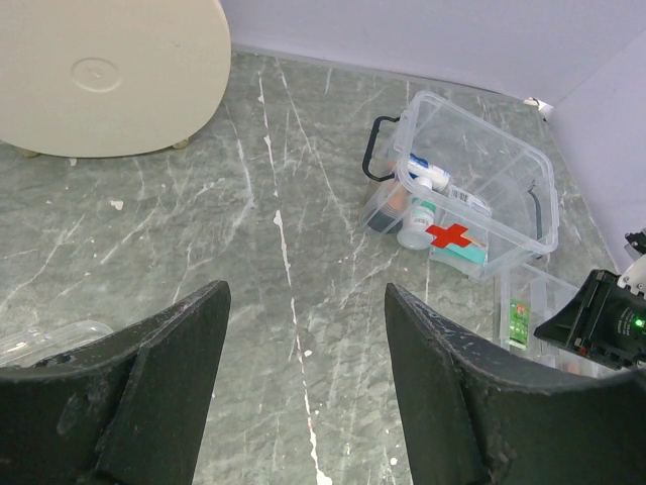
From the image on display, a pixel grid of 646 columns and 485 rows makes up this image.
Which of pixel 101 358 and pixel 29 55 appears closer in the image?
pixel 101 358

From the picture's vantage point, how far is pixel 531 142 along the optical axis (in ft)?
2.490

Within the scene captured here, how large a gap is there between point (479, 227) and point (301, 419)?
28.9 centimetres

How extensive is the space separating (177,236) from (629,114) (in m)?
0.813

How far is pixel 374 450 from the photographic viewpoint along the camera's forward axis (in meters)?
0.407

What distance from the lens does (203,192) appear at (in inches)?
18.31

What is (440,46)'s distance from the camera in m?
0.682

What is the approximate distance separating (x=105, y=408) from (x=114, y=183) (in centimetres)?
42.0

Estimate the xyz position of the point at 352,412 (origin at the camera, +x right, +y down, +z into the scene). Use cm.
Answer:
(3.3, 17.7, 41.6)

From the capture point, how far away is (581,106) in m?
0.801

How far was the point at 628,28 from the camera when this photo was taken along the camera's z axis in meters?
0.692

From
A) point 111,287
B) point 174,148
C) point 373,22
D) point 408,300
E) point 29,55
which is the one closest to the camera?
point 408,300

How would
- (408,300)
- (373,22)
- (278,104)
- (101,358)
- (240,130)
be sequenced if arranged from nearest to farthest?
(101,358) → (408,300) → (240,130) → (278,104) → (373,22)

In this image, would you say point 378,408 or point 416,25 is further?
point 416,25

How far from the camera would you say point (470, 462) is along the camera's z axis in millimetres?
74

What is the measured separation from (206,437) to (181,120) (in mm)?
312

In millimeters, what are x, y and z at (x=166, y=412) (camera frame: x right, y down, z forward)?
(-38, 41, 95)

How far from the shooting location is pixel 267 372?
1.324 ft

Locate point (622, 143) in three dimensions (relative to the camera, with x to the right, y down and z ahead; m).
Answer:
(0.562, -0.189, 0.730)

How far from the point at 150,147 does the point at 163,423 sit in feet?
1.324

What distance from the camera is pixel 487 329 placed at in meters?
0.525

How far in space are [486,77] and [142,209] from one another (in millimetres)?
678

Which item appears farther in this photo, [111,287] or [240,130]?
[240,130]
